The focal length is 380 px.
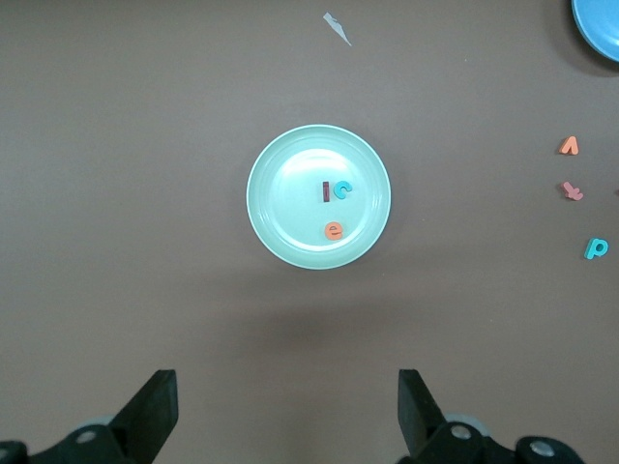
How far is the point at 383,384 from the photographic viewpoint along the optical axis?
1.870 ft

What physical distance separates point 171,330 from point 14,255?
0.256 m

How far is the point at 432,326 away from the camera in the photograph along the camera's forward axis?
1.832 ft

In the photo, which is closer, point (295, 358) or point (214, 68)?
point (214, 68)

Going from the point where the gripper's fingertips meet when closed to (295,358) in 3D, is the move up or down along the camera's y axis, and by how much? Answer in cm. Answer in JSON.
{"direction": "down", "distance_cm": 12.2}

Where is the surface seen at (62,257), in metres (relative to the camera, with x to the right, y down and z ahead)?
(-0.370, 0.032, 0.550)

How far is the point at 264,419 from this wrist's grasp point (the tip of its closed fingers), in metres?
0.475

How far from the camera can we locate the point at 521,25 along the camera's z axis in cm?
50.4

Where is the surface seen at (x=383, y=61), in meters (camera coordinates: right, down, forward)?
(0.097, -0.240, 0.511)

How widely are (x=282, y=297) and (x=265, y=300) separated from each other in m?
0.026

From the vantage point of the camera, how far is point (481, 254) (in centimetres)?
54.5

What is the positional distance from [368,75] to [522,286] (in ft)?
1.243

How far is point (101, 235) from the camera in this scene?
0.545 m

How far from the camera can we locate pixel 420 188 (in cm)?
53.4

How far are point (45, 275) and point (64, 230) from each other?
76 mm

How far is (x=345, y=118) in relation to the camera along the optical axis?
0.522 meters

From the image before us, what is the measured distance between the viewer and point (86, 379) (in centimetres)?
57.4

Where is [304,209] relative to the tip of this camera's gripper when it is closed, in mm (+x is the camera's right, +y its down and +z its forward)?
(-1, -100, 367)

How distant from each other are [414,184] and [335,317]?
0.741ft

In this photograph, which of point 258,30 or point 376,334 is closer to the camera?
point 258,30

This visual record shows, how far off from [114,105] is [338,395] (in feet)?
1.758

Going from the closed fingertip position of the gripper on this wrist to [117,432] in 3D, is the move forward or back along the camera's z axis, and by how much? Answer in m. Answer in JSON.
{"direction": "back", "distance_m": 0.053}

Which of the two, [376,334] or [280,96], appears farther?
[376,334]

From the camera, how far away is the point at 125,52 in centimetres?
51.2

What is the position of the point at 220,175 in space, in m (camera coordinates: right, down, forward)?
(-0.132, -0.087, 0.533)
